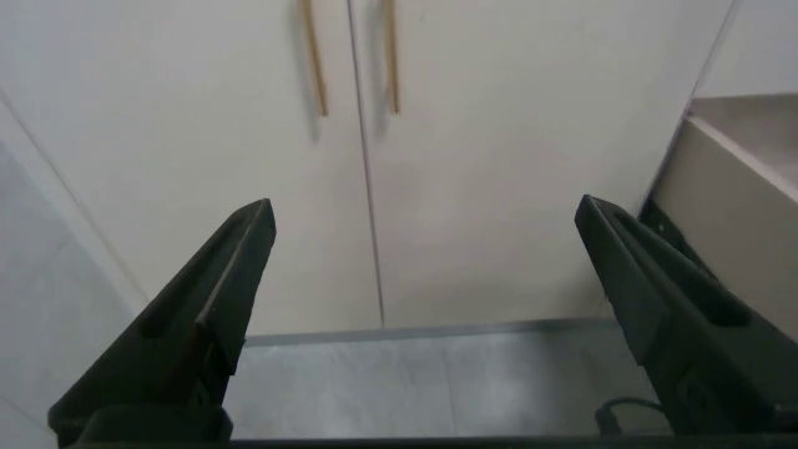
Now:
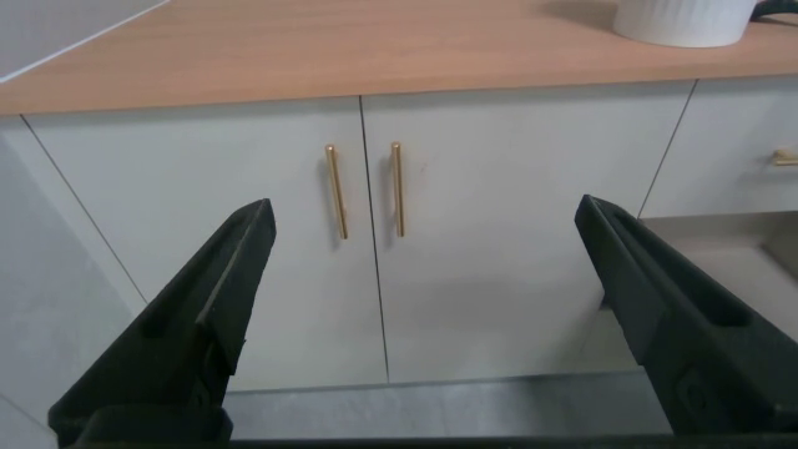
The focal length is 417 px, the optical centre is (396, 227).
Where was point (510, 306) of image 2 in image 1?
[526, 224]
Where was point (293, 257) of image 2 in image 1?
[263, 149]
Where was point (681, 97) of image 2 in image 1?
out of view
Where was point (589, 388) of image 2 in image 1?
[610, 339]
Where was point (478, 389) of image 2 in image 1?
[485, 342]
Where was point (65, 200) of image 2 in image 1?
out of view
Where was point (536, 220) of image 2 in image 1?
[561, 96]
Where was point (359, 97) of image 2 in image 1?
out of view
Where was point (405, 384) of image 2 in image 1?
[404, 338]
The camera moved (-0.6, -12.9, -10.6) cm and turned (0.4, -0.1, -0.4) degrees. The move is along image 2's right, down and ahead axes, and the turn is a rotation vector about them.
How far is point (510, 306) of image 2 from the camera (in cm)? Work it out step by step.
In image 1: (526, 224)
Lens distortion: small
With the camera's turn undone = (526, 224) rotated by (-0.4, 0.1, 0.4) degrees = (527, 228)
Shift in y = 228 − 306 = -78 px
Pixels from centre = 228 − 227 = 1 px
Depth = (focal length × move down − pixels from centre × move ahead) ÷ shift = (417 × (-12.9) − 1 × (-10.6)) ÷ (-78) = (-5379.3 − (-10.6)) ÷ (-78) = -5368.7 ÷ (-78) = 68.8 cm
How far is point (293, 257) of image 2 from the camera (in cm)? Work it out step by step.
In image 1: (263, 149)
Lens distortion: small
With the camera's turn undone = (263, 149) rotated by (-0.4, 0.1, 0.4) degrees = (265, 151)
Shift in y = 151 − 257 = -106 px
Pixels from centre = 151 − 227 = -76 px
Depth = (focal length × move down − pixels from centre × move ahead) ÷ shift = (417 × (-12.9) − (-76) × (-10.6)) ÷ (-106) = (-5379.3 − 805.6) ÷ (-106) = -6184.9 ÷ (-106) = 58.3 cm
